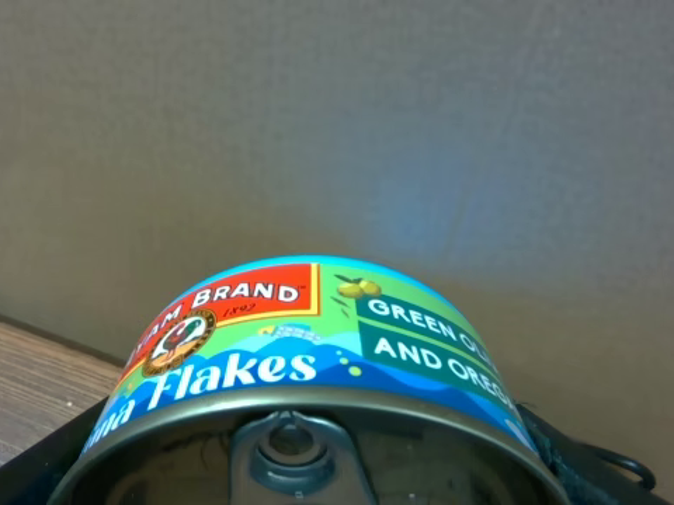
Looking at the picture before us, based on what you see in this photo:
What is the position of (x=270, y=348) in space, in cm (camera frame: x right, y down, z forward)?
(-0.9, 1.3, 6.2)

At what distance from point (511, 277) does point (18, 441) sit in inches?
10.37

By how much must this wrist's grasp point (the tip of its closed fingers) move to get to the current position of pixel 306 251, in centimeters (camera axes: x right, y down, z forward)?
(-0.9, -3.5, 11.4)

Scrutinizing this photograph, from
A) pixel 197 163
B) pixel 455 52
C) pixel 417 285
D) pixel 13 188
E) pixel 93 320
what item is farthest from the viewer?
pixel 93 320

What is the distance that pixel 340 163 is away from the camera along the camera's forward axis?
181mm

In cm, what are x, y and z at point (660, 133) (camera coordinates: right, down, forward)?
(9.9, -3.6, 14.3)

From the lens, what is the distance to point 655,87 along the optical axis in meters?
0.137

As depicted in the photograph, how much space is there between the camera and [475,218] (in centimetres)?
17.6

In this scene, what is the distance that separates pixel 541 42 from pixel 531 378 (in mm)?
140

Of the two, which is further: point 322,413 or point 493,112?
point 493,112

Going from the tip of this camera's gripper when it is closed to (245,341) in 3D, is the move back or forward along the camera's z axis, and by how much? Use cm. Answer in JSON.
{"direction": "back", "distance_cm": 3.1}

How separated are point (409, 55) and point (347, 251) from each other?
8.5 centimetres

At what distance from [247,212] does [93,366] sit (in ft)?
0.540

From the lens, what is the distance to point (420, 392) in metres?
0.061

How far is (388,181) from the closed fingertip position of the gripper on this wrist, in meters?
0.108

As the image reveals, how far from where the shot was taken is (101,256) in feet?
0.832

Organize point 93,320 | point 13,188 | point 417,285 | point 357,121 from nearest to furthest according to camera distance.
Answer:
point 417,285 < point 357,121 < point 13,188 < point 93,320

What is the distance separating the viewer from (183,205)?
0.711 feet

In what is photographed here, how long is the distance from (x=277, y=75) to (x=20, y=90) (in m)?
0.136

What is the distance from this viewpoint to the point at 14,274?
0.288m

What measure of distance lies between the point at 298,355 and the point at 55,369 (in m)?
0.282

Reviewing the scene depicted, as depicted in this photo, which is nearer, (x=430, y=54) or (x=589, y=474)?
(x=589, y=474)

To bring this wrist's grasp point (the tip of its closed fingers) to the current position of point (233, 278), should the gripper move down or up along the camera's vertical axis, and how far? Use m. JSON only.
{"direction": "up", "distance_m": 0.030}

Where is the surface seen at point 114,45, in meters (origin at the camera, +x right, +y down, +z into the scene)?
(-0.092, -0.085, 0.182)

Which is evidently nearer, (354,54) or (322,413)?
(322,413)

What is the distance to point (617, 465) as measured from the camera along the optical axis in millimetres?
215

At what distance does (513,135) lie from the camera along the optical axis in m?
0.156
